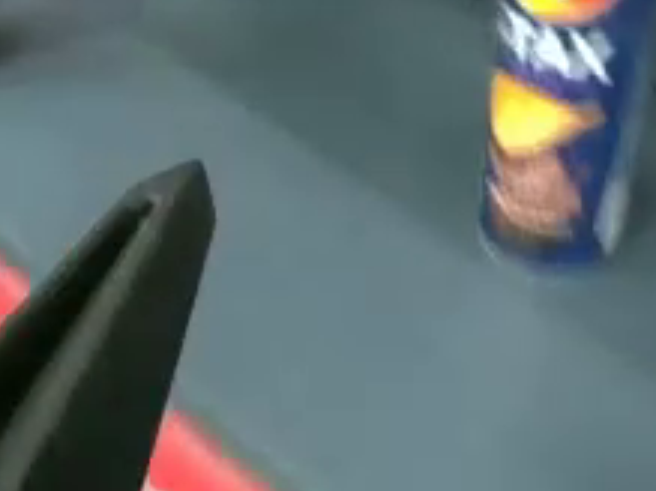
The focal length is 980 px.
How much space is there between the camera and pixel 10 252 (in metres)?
0.46

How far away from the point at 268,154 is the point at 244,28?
109 millimetres

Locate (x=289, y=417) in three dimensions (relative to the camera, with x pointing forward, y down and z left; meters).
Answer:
(0.396, 0.068, 0.013)

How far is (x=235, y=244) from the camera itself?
1.516 feet

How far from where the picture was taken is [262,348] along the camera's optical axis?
1.378ft

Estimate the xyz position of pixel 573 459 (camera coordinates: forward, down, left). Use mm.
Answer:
(375, 84, -96)

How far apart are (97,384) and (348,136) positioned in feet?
1.38

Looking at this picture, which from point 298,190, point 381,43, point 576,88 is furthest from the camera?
point 381,43

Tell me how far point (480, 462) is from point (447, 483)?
0.02 m

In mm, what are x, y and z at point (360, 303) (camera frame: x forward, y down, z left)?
(435, 26, -17)

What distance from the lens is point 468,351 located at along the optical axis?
41.5 cm

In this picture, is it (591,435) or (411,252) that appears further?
(411,252)

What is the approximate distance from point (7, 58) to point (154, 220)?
0.48 meters

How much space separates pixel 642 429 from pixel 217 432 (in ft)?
0.55

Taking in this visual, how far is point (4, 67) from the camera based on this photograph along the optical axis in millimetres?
558

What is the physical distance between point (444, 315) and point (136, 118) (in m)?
0.20

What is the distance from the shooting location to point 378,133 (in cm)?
51.4

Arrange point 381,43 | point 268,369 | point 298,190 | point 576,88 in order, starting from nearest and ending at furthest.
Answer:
point 576,88, point 268,369, point 298,190, point 381,43

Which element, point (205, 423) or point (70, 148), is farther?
point (70, 148)

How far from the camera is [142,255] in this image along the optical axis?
0.11m

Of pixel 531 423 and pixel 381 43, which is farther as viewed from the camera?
pixel 381 43

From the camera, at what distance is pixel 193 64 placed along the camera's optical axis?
0.56 meters

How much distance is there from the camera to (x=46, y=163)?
504 mm
